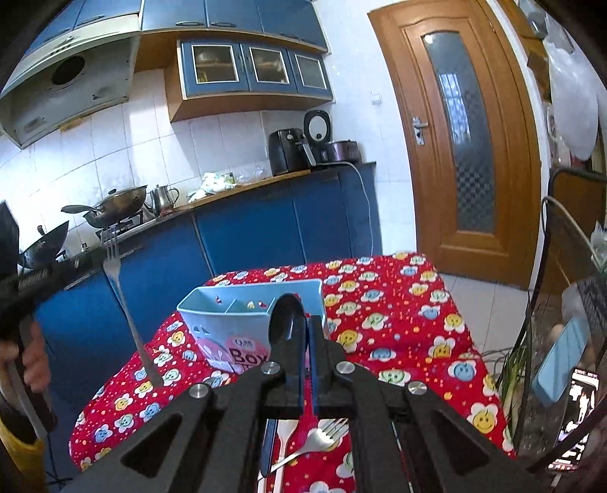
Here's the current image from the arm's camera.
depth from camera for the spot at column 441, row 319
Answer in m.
Around 0.297 meters
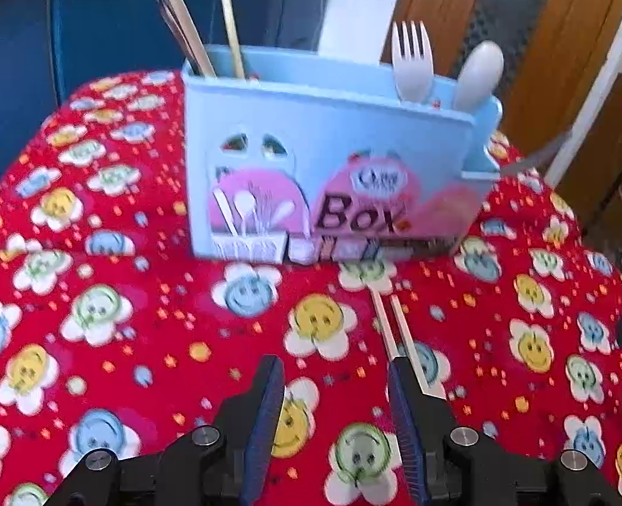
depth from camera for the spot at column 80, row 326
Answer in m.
Around 0.167 meters
